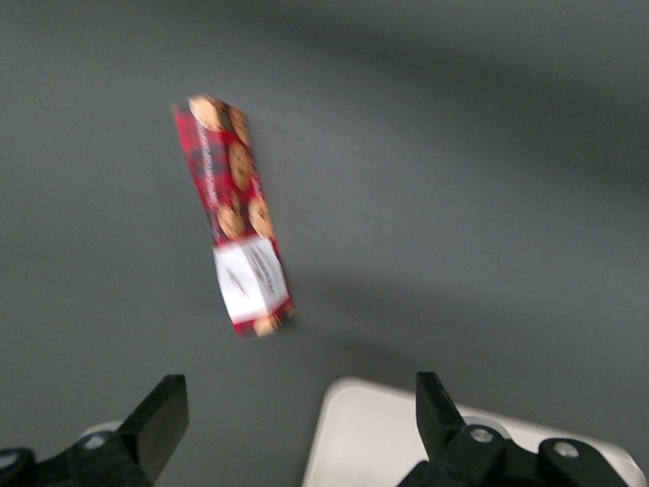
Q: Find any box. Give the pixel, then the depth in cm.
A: <235, 207>, 37.5 cm
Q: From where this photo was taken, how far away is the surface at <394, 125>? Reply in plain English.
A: The camera sees the surface at <394, 125> at a depth of 41.3 cm.
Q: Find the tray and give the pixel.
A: <406, 436>
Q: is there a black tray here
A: no
